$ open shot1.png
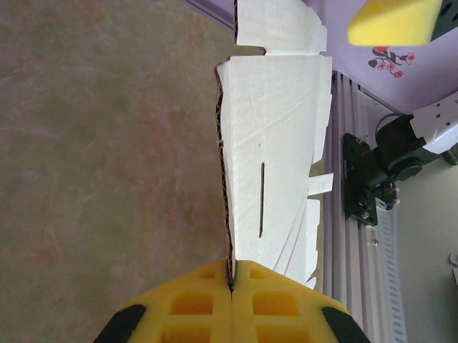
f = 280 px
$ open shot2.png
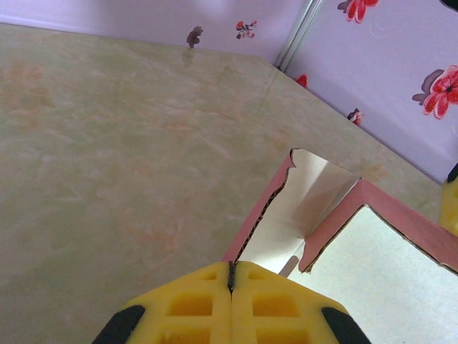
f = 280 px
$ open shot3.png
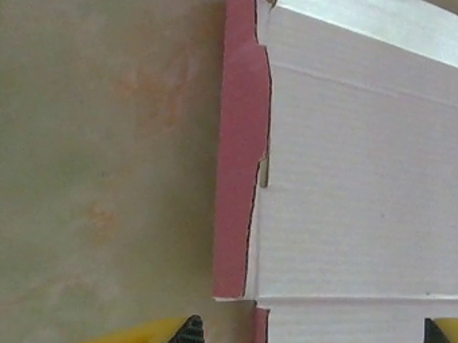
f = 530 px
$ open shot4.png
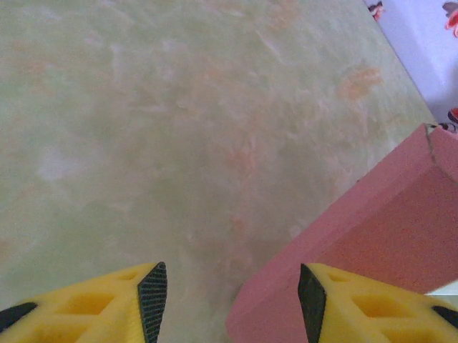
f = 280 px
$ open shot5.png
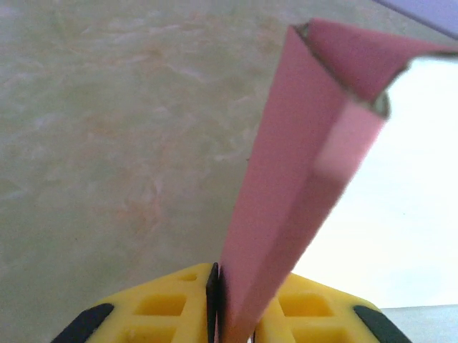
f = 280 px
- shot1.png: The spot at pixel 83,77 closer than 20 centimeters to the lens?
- No.
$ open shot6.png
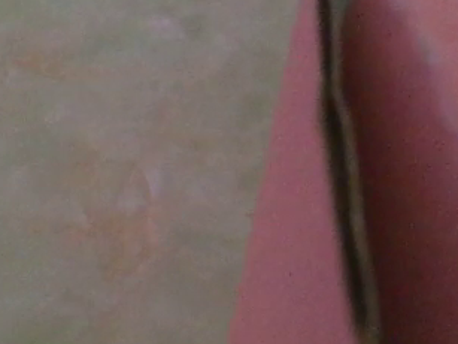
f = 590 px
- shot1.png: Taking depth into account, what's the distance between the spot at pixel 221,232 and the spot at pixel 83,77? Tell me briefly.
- Best guess: 28.6 centimeters.
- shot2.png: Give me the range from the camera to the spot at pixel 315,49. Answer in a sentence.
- I'd say 72.1 centimeters.
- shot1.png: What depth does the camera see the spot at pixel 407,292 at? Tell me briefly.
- Approximately 48.1 centimeters.
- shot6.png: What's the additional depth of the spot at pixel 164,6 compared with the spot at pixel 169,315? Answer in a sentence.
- It's 7.4 centimeters farther away.
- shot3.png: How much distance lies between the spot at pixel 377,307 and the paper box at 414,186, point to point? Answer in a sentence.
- The distance is about 6.4 centimeters.
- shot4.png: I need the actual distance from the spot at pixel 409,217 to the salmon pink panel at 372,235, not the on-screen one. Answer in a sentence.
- It comes to 1.4 centimeters.
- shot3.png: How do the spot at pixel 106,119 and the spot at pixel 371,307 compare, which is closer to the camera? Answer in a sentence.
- Pretty sure it's the spot at pixel 106,119.
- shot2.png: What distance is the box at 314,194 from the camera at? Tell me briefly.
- Roughly 10.4 centimeters from the viewpoint.
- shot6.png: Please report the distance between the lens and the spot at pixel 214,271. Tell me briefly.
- 16.5 centimeters, roughly.
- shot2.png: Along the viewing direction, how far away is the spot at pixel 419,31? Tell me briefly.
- Roughly 57.0 centimeters from the viewpoint.
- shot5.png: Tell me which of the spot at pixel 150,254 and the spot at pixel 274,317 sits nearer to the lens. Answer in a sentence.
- The closer one is the spot at pixel 274,317.
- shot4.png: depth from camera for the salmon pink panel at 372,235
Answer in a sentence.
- Its depth is about 10.1 centimeters.
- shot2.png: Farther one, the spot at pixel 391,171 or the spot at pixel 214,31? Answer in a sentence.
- The spot at pixel 214,31 is farther.
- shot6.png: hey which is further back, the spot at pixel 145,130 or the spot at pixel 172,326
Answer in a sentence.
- The spot at pixel 145,130 is further away.
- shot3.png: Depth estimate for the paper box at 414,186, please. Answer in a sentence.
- That's 25.7 centimeters.
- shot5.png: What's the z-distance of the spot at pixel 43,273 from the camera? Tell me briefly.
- About 13.8 centimeters from the camera.
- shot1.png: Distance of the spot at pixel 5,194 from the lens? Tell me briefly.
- Estimated at 28.6 centimeters.
